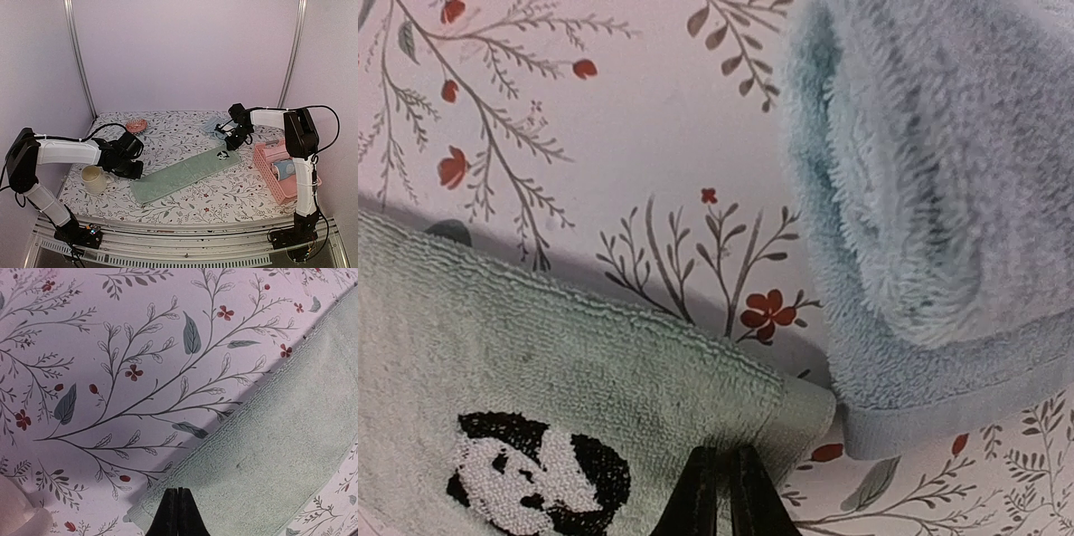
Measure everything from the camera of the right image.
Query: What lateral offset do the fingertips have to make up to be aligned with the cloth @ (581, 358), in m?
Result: Left: 0.035m
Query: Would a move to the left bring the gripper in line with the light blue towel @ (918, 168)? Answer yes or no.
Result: No
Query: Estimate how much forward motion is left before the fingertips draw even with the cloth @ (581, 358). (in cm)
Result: Roughly 0.9cm
